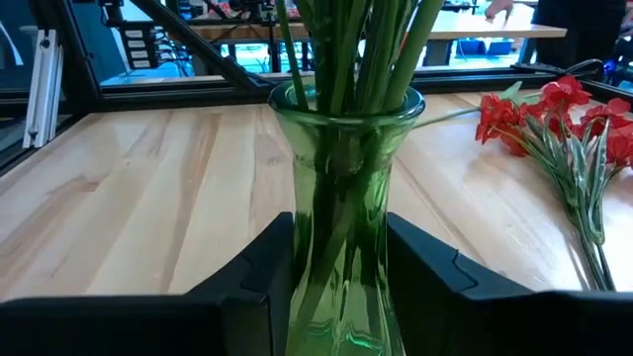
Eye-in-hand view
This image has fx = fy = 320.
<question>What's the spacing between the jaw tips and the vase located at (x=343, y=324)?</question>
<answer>The fingertips are 30 mm from the vase located at (x=343, y=324).</answer>
